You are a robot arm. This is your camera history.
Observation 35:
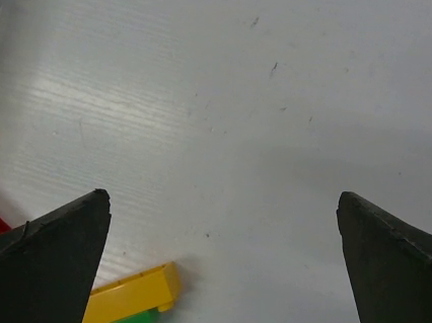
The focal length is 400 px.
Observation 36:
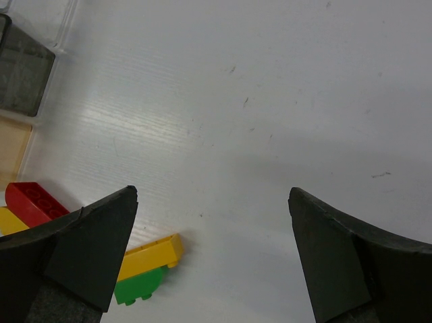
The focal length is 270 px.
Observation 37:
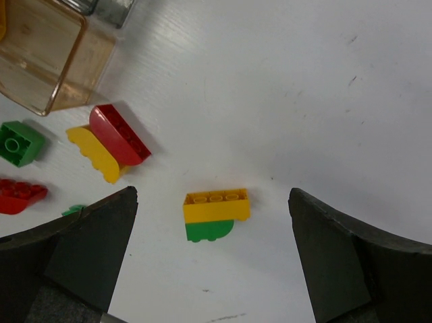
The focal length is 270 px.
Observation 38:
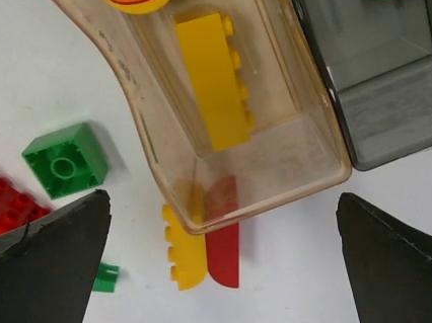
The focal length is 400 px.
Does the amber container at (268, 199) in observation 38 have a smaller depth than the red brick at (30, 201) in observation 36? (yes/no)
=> Yes
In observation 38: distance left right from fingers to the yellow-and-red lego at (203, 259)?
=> Left: 0.6 inches
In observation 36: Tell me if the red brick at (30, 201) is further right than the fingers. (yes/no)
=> No
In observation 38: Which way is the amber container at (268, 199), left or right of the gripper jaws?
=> Right
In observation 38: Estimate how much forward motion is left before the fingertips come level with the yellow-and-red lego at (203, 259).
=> Around 0.8 inches
